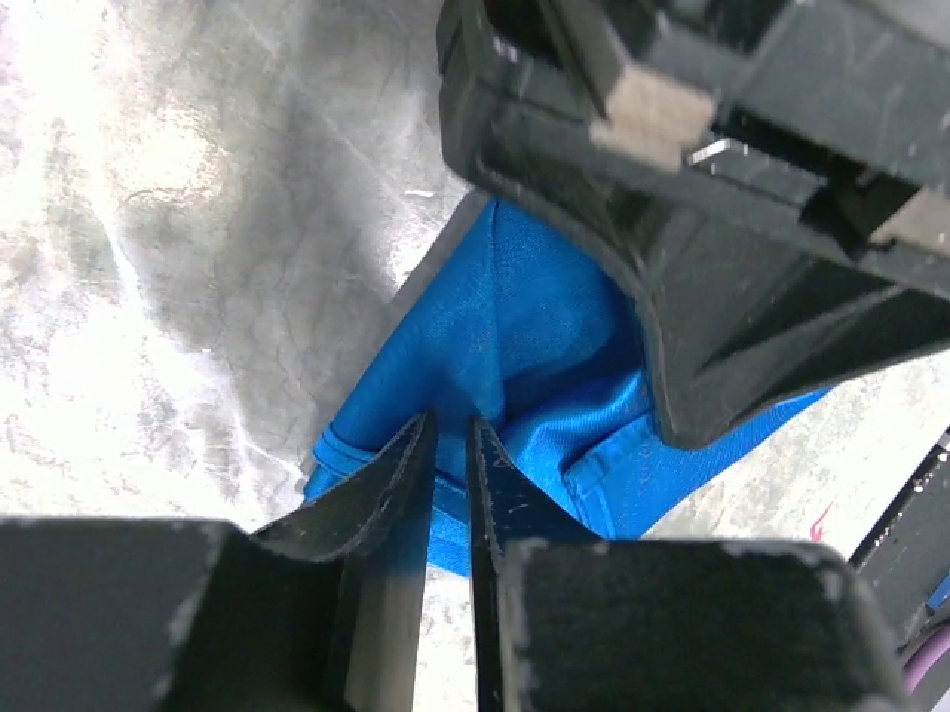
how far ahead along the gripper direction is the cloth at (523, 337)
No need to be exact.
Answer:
2 cm
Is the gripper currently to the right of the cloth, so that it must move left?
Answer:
no
